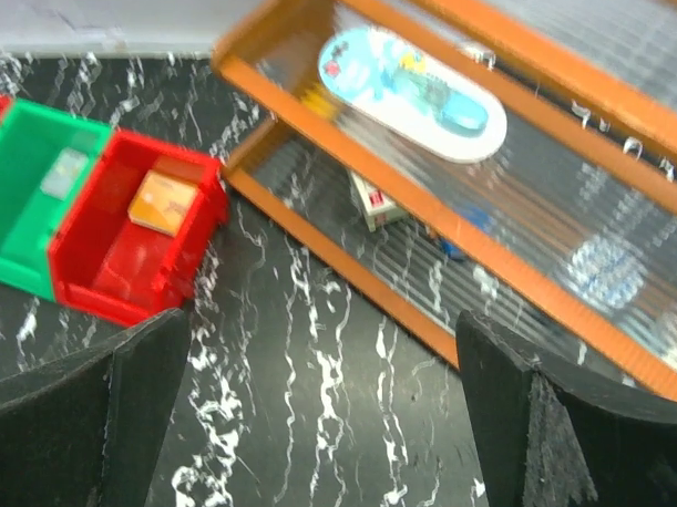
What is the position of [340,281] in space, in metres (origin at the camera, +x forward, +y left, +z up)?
(0.504, -0.003, -0.030)

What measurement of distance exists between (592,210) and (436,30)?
0.651 ft

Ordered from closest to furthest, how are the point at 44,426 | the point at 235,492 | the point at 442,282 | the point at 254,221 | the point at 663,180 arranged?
the point at 44,426
the point at 663,180
the point at 235,492
the point at 442,282
the point at 254,221

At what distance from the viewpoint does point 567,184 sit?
365 mm

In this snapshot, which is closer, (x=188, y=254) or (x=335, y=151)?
(x=335, y=151)

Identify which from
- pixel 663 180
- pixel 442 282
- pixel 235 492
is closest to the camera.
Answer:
pixel 663 180

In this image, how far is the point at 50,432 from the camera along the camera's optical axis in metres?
0.08

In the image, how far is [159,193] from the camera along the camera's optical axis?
0.53 m

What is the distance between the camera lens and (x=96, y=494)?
0.305ft

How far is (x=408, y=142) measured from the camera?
37.7cm

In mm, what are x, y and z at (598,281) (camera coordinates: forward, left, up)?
(349, -192, -21)

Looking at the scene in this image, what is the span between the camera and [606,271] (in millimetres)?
352

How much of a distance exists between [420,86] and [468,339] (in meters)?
0.30

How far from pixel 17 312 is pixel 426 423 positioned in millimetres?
440

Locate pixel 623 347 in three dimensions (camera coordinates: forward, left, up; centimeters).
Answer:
(31.2, -18.8, -6.2)

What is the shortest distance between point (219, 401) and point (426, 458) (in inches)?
8.07

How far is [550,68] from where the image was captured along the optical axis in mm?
240

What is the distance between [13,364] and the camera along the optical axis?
49.1cm

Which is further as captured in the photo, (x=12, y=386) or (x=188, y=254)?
(x=188, y=254)

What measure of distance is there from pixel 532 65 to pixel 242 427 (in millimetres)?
390

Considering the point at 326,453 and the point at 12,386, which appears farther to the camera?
the point at 326,453

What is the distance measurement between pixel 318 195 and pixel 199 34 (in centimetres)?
27.3

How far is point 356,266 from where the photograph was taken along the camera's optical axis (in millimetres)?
483
